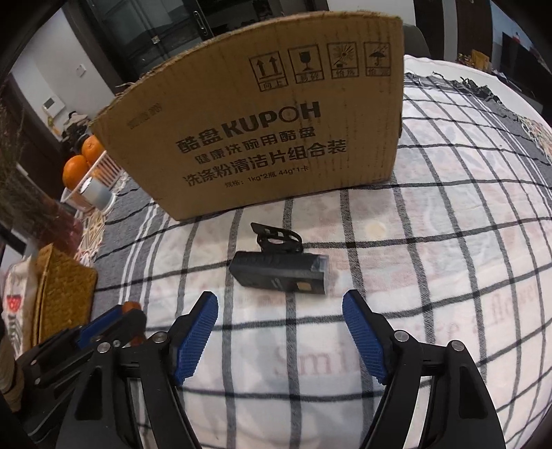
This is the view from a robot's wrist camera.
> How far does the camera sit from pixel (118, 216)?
about 0.275 metres
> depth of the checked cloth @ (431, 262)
about 0.136 metres
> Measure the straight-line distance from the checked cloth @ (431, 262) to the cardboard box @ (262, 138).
about 0.158 metres
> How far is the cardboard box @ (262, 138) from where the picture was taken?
about 0.134 metres
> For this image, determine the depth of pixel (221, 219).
about 0.210 metres
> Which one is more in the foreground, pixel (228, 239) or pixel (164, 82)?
pixel (164, 82)
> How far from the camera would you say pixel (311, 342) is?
about 0.137 metres
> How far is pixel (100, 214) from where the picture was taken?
about 0.318 metres
